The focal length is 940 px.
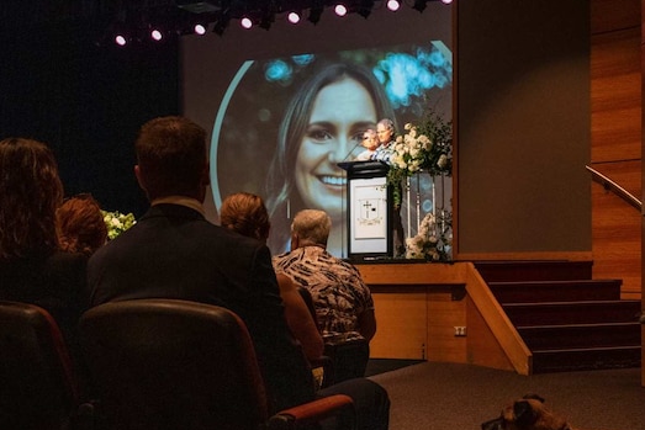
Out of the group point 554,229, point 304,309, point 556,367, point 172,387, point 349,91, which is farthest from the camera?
point 349,91

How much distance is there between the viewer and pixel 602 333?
7.50 m

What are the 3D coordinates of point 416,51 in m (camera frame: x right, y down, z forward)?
(1.15, -2.01, 11.50)

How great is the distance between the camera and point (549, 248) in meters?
8.67

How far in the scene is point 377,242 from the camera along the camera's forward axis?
28.8 ft

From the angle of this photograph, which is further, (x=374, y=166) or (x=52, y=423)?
(x=374, y=166)

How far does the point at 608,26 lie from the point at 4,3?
7.79m

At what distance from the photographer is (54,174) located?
247 centimetres

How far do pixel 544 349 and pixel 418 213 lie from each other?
2112 mm

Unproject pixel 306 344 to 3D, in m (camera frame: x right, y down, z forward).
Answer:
(-0.05, 0.38, 2.72)

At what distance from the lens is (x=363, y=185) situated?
8.86 metres

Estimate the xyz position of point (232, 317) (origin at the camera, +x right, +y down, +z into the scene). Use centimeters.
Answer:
(-17, 19, 177)

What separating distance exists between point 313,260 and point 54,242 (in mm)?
1779

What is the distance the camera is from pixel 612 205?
8.45 m

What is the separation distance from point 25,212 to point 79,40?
38.9 ft

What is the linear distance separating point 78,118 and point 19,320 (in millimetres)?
12132

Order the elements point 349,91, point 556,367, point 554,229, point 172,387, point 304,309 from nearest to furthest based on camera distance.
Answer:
point 172,387
point 304,309
point 556,367
point 554,229
point 349,91

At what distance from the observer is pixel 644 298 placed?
598cm

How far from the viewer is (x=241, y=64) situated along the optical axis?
1303cm

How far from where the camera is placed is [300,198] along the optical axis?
40.2 feet

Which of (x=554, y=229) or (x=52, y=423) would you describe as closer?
(x=52, y=423)

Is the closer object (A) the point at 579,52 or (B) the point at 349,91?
(A) the point at 579,52

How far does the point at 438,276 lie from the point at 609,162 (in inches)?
83.6
